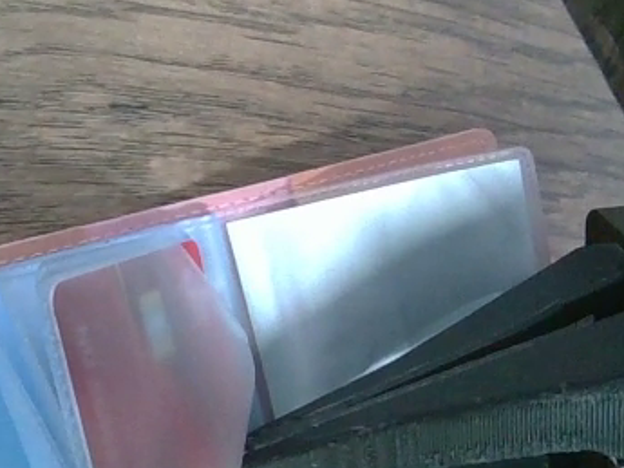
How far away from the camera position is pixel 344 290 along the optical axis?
146 millimetres

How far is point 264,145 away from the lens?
15.2 cm

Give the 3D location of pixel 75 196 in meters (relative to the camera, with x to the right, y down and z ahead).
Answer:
(-0.044, -0.007, 0.129)

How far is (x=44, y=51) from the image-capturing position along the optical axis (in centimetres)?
12.8

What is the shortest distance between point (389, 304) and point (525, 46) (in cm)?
9.1

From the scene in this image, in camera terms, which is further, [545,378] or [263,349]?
[263,349]

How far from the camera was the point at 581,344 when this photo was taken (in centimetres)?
11.1

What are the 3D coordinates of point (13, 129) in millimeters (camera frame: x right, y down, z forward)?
(-54, -19, 124)

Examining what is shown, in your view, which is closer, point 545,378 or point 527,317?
point 545,378

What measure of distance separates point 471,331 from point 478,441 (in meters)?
0.027

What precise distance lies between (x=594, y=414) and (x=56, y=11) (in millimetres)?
113

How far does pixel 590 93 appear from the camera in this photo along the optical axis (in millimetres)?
211

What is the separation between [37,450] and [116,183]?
51 mm

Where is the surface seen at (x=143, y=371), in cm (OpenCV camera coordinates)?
(-2.7, 2.2, 11.1)

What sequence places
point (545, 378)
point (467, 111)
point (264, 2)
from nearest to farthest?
point (545, 378) → point (264, 2) → point (467, 111)

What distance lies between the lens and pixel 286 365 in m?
0.143

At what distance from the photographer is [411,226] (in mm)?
149

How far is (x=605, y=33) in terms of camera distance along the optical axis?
0.391 feet

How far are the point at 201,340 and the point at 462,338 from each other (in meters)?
0.047

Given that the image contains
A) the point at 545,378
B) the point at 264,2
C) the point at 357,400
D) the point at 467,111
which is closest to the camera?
the point at 545,378

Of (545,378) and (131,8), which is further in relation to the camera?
(131,8)

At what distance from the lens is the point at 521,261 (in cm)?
15.5
